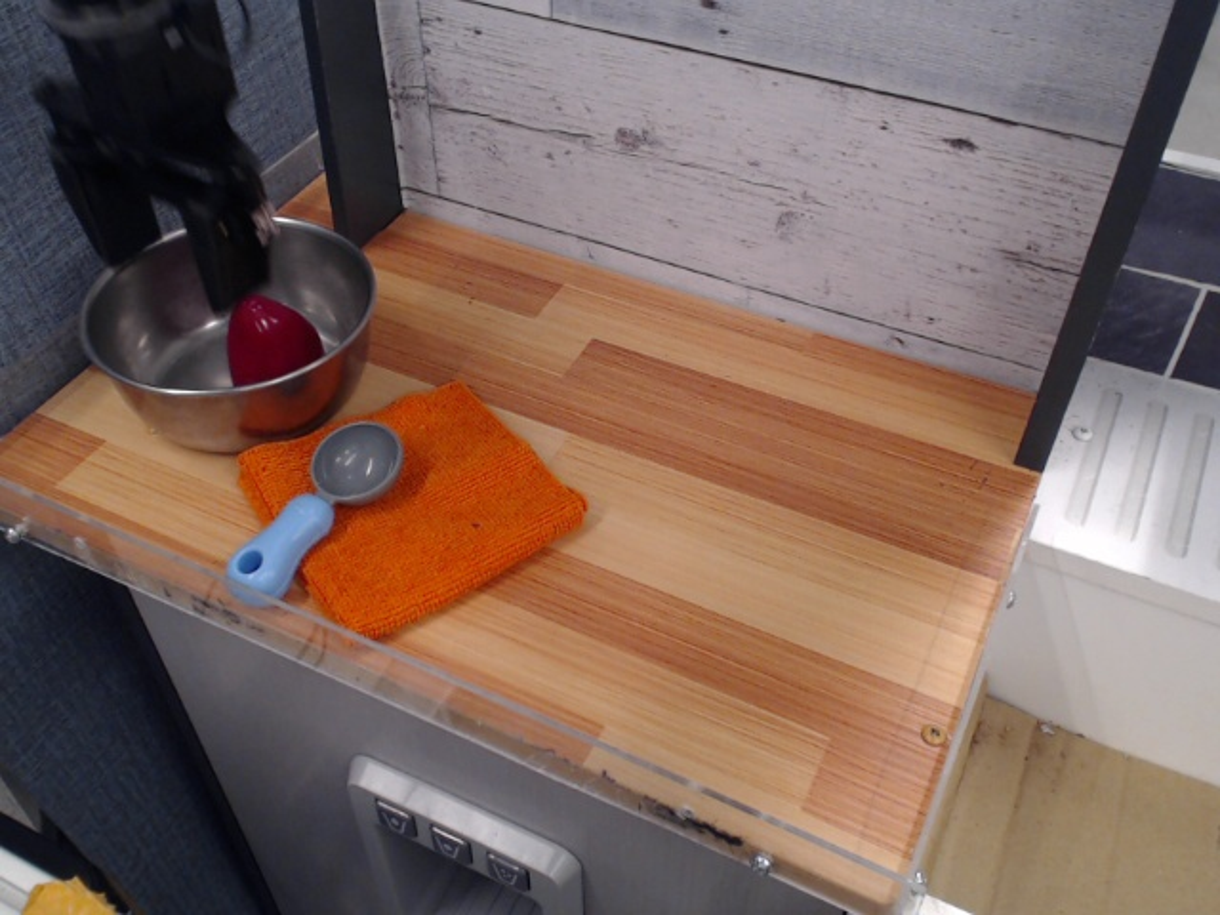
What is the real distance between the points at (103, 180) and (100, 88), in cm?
5.5
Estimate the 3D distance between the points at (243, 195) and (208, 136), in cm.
2.6
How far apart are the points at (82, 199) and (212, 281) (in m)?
0.061
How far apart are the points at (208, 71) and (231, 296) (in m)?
0.079
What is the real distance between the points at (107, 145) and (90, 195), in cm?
3.8
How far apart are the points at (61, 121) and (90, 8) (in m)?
0.076
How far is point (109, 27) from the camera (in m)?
0.365
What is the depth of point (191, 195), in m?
0.413
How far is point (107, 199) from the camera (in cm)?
44.5
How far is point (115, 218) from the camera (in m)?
0.450
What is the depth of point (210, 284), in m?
0.428
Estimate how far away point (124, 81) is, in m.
0.381
